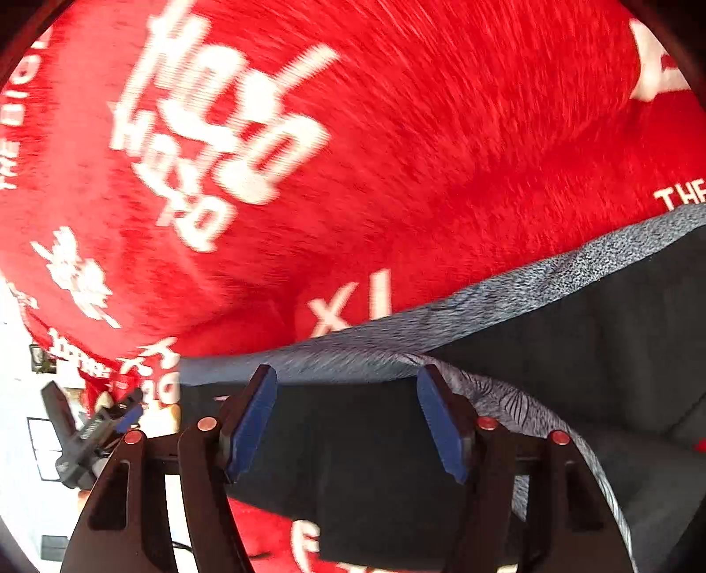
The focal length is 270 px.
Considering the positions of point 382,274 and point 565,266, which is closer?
point 565,266

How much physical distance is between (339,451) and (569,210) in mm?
267

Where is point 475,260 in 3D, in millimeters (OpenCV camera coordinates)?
(95, -29, 180)

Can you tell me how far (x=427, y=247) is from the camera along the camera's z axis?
19.5cm

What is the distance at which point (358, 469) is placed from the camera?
0.196 m

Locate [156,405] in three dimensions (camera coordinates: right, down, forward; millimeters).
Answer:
(-433, 240, 479)

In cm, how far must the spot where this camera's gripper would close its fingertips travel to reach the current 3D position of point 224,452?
7.5

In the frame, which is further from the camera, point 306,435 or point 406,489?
point 306,435

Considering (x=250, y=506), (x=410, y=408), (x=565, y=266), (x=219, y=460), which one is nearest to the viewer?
(x=219, y=460)

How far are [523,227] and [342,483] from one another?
0.253 m

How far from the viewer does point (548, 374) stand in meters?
0.127

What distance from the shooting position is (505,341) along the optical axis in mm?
152

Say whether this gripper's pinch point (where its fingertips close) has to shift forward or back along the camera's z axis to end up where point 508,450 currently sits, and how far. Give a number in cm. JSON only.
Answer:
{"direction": "back", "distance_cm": 7.3}

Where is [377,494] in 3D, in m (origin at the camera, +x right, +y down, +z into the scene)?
(0.026, 0.156, 0.177)

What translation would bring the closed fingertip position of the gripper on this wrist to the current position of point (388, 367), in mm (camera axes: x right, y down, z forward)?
(31, 14, 70)

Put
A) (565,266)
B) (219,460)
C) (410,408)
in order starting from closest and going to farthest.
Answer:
(219,460) → (565,266) → (410,408)

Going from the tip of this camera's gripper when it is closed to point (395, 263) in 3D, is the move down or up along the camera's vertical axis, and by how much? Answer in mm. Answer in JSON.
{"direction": "up", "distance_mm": 66}

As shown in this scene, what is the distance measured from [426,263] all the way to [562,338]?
11.6 centimetres

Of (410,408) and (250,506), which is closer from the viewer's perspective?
(410,408)

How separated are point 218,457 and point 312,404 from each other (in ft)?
0.622

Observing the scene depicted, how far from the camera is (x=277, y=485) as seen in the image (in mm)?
240

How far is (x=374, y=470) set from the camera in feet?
0.610

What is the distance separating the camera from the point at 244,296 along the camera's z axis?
23.4 cm

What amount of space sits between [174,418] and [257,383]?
0.467 meters

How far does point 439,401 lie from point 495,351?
0.096m

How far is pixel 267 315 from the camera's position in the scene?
274 millimetres

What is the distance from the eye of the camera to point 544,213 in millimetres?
145
